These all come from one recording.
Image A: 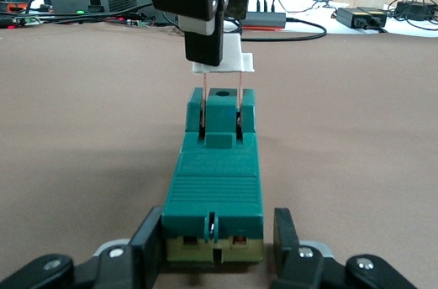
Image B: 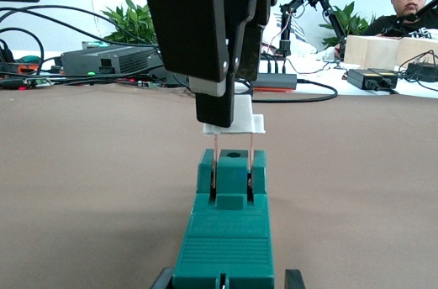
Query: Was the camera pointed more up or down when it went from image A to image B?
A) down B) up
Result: B
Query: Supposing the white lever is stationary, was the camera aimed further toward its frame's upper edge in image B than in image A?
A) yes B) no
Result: A
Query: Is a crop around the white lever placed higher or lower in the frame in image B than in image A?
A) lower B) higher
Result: A
